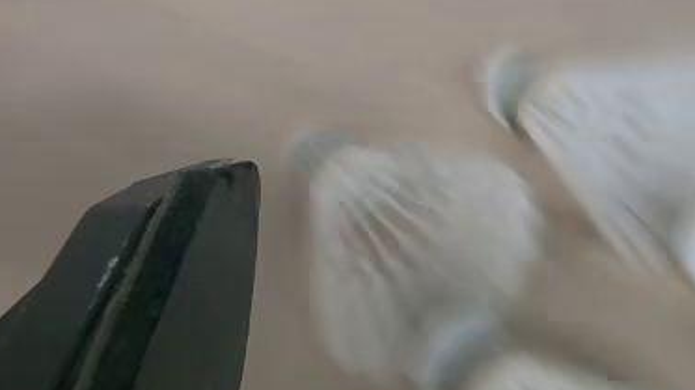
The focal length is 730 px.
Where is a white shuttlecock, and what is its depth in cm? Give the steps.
Location: (425, 234)
Opposite edges: (312, 261), (539, 230)
Size in the image = √((539 - 312)² + (261 - 230)²) = 229 px
Physical size ≈ 6.5 cm
Distance = focal length · physical size / size in the image = 730 · 6.5 / 229 = 20.7 cm
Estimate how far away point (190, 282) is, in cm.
7.0
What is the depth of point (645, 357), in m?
0.182
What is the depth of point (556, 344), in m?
0.186
